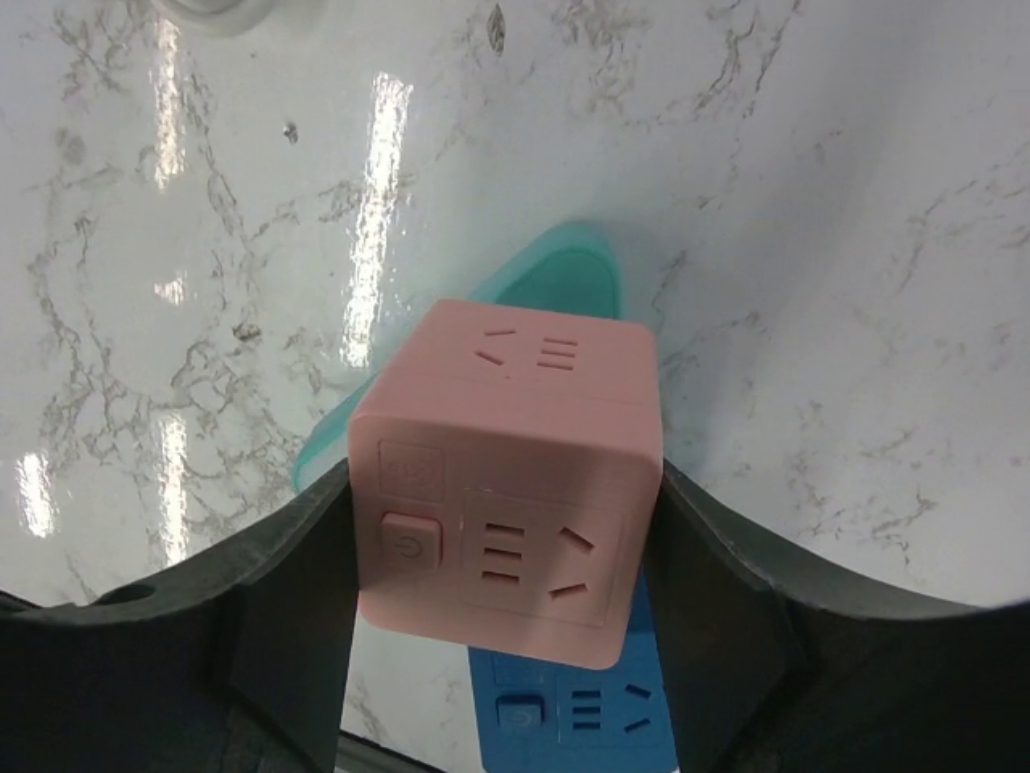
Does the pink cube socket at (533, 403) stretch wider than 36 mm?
yes
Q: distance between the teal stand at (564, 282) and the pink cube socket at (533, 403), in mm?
~91 mm
